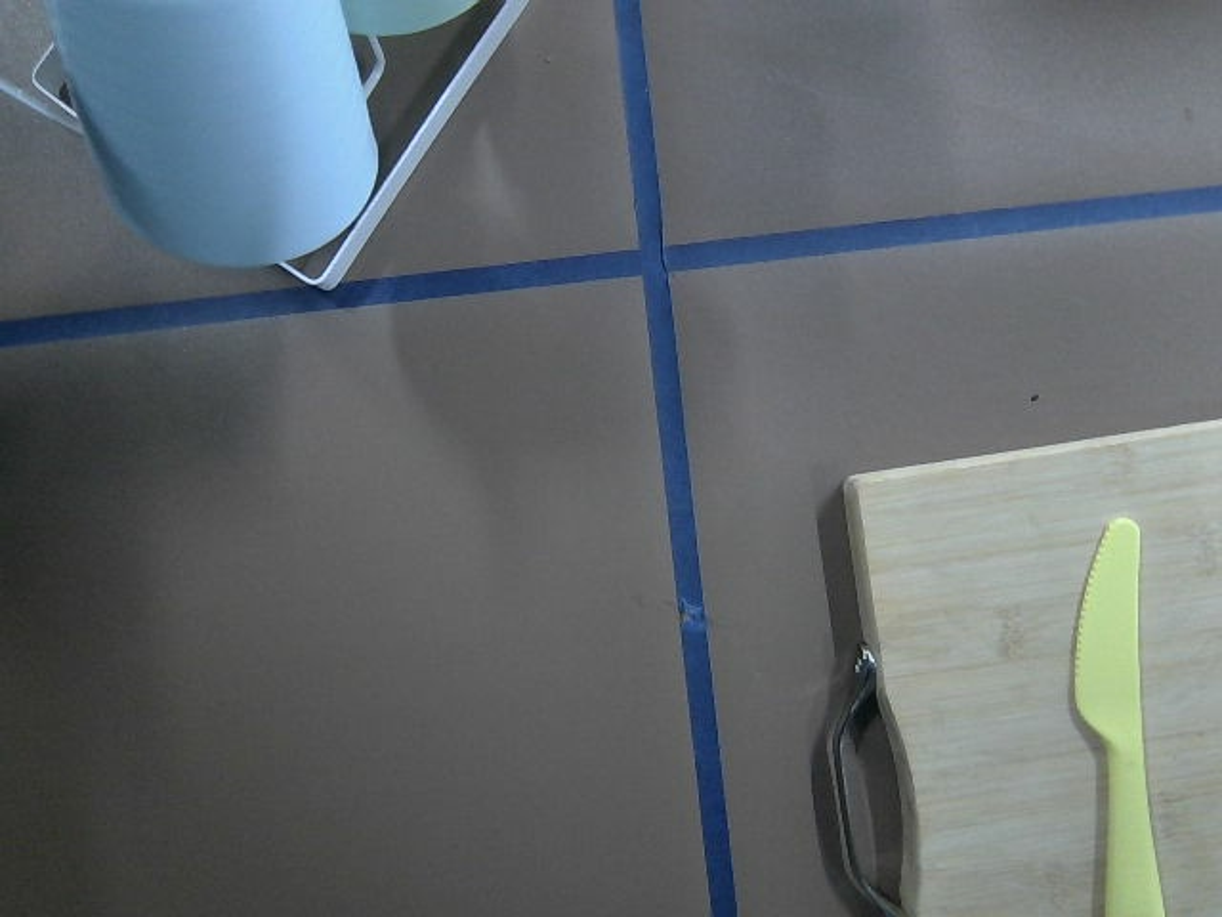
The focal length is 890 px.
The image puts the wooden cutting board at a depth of 323mm.
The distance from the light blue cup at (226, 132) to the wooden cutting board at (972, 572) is 275mm.
